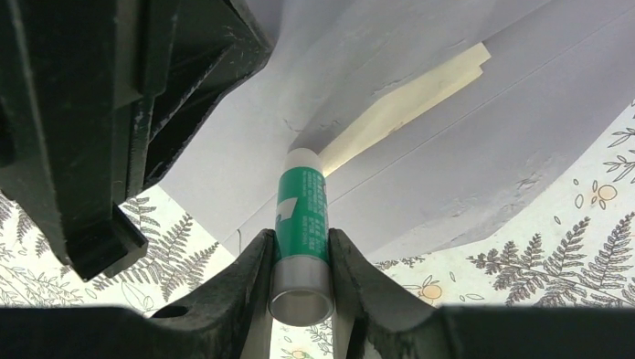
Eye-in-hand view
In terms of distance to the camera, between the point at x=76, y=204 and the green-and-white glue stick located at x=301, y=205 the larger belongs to the green-and-white glue stick located at x=301, y=205.
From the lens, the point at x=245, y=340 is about 74 mm away.
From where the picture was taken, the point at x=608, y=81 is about 154 mm away.
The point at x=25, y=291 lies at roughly 245 mm from the camera.
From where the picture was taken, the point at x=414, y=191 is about 183 mm away.
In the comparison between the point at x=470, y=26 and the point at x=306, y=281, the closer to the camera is the point at x=306, y=281.
